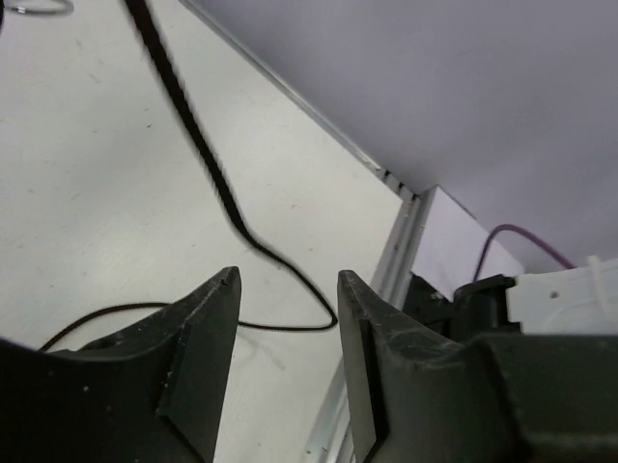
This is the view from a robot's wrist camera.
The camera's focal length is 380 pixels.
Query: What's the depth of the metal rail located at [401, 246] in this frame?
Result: 0.531 metres.
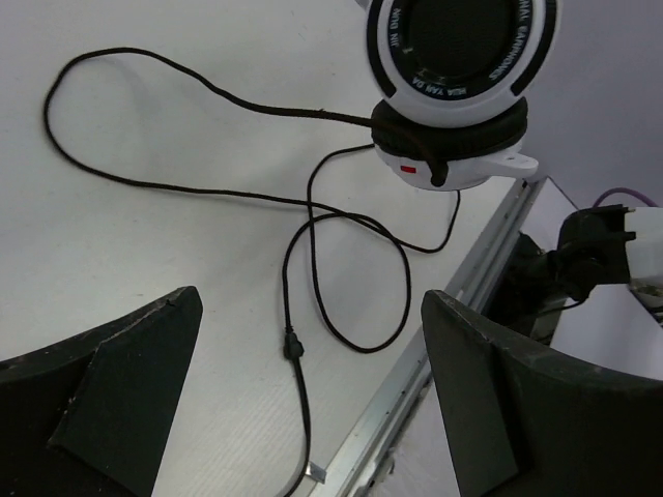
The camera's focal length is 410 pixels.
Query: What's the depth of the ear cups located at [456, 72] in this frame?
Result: 0.201 metres.
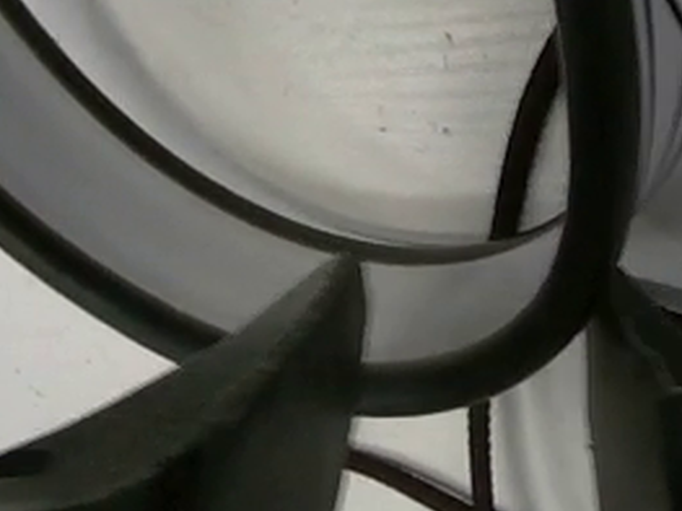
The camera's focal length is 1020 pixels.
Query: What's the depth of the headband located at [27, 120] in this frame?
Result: 0.188 metres.
